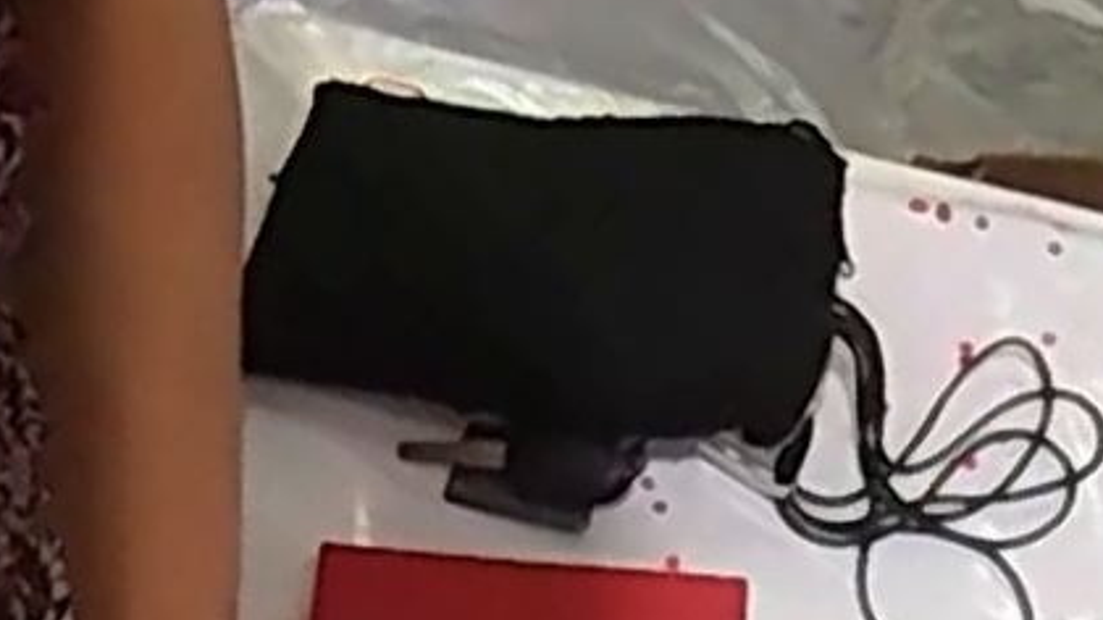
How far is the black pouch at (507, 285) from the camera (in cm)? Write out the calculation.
Edges: (252, 243), (837, 296)
True size ~ 19.5 cm
Apparent size = sqrt((837 - 252)**2 + (296 - 243)**2) = 587 px
Focal length ~ 1790 px
Distance from the camera = focal length * true size / apparent size = 1790 * 19.5 / 587 = 59.5 cm
